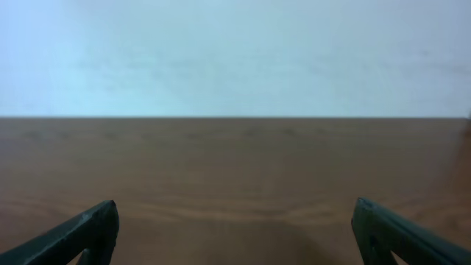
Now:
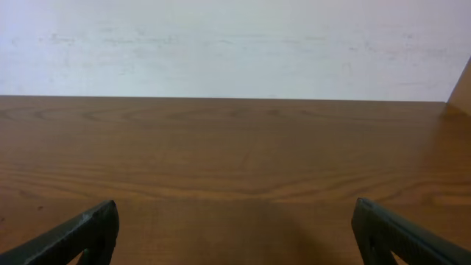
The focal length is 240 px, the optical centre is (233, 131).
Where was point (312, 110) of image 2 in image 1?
[326, 129]
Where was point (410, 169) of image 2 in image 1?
[431, 190]
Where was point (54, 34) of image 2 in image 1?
[81, 61]
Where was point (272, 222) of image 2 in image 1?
[288, 244]
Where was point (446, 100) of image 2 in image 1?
[467, 116]
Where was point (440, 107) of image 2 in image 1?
[461, 124]
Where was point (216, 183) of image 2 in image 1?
[232, 204]
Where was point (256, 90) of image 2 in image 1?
[270, 109]
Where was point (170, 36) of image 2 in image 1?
[187, 60]
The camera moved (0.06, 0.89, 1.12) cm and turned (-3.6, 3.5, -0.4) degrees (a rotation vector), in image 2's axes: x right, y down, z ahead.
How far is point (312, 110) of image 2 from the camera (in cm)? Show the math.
Match in image 1: (326, 129)
Lens distortion: small
With the camera's turn undone = (326, 129) rotated by (3.6, -3.5, 0.4) degrees = (310, 115)
Disparity in y = 115 - 110 = 5 px, too small to triangulate
Estimated depth ≈ 55.3 cm
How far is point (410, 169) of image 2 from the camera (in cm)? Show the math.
Match in image 1: (431, 190)
Lens distortion: small
With the camera's turn undone = (431, 190) rotated by (3.6, -3.5, 0.4) degrees = (405, 173)
Disparity in x = 405 - 410 = -5 px, too small to triangulate
Estimated depth ≈ 37.9 cm
